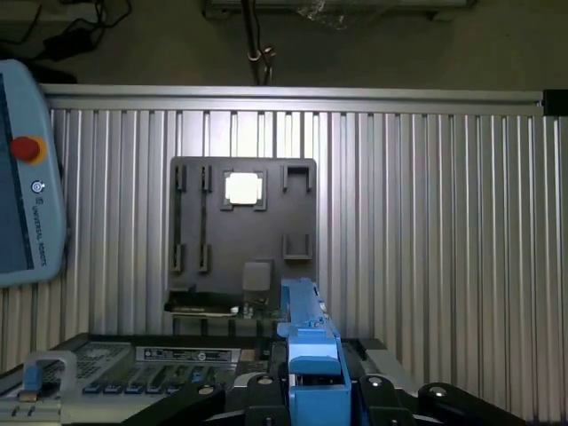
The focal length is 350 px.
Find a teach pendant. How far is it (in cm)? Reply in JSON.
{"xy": [27, 177], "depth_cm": 45.5}
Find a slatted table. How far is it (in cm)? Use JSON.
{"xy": [444, 222], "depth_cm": 50.5}
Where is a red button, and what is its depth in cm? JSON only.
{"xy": [27, 149], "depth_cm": 44.2}
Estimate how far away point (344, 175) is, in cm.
50.6
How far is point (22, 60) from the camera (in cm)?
132.4
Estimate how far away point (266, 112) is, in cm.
50.5
